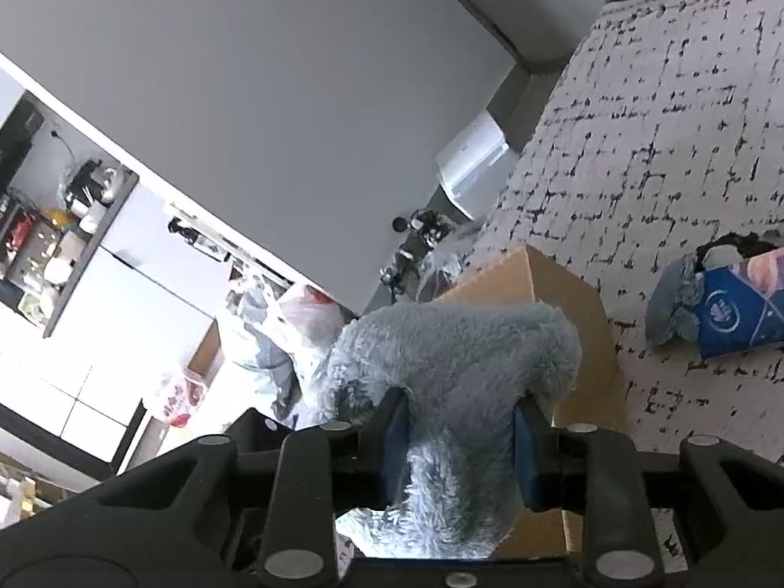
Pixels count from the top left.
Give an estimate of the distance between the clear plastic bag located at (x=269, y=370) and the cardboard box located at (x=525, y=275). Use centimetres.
140 centimeters
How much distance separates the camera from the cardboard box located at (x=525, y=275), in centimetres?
37 centimeters
